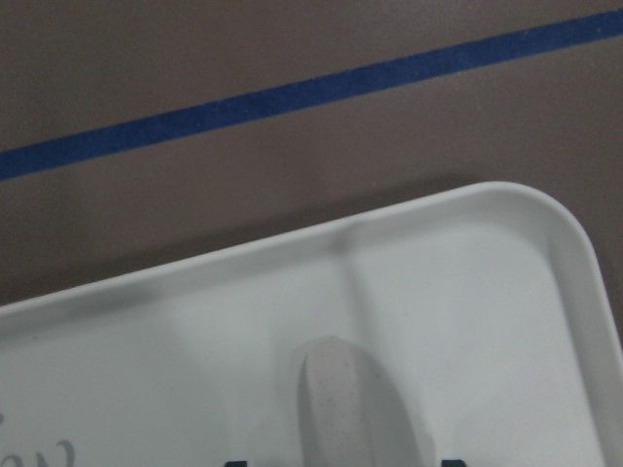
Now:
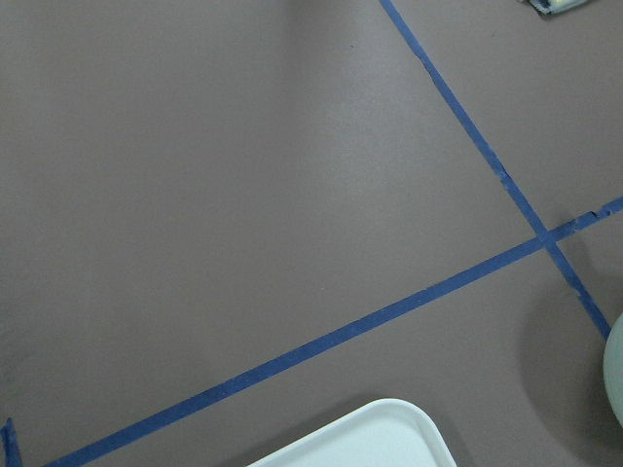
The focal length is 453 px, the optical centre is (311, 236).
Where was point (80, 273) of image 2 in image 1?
out of view
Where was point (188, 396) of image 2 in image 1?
[136, 117]
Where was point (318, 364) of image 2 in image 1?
[385, 106]
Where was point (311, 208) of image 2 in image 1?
out of view
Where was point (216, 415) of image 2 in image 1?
[183, 160]
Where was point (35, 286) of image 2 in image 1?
out of view
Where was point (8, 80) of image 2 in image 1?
out of view
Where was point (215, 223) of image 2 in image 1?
out of view
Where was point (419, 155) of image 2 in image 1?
out of view
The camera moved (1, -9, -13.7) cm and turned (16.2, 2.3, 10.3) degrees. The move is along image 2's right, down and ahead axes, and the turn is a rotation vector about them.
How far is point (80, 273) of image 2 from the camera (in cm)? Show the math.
Same point in image 1: out of view, so can't triangulate
Depth ≈ 32.2 cm
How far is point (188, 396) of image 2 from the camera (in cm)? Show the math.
Same point in image 1: (136, 117)
Lens distortion: small
Without the rotation = (136, 117) rotated by (-16.2, -2.3, -10.3) degrees = (112, 280)
Shift in y = 280 − 396 = -116 px
Pixels from centre = 280 − 236 = 44 px
Depth = (focal length × move down − pixels from centre × move ahead) / shift = (453 × (-9) − 44 × (-13.7)) / (-116) = (-4077 − (-602.8)) / (-116) = -3474.2 / (-116) = 29.9 cm
